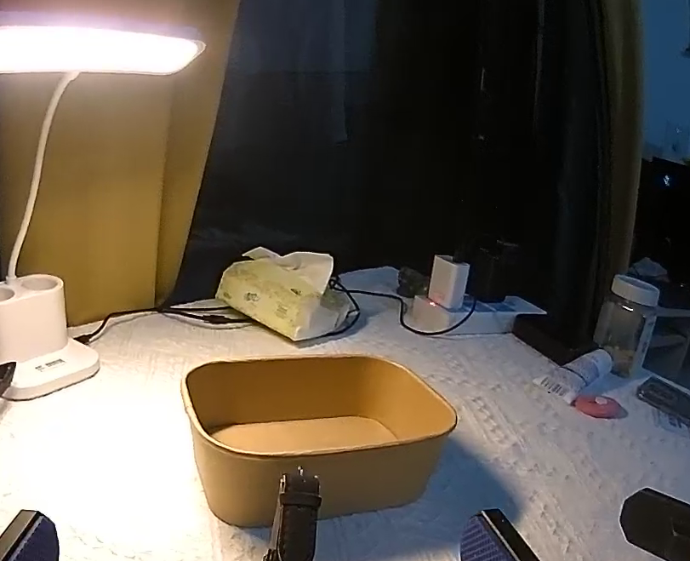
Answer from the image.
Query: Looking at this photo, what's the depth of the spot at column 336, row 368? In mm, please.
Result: 383 mm
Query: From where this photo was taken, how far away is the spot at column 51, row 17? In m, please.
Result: 0.223 m
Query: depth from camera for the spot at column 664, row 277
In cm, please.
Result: 149.4 cm
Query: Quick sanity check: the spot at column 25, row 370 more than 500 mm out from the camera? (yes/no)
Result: No
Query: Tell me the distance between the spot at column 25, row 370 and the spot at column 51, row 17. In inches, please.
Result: 11.1 in
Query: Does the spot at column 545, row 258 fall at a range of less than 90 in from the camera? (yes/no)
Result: Yes
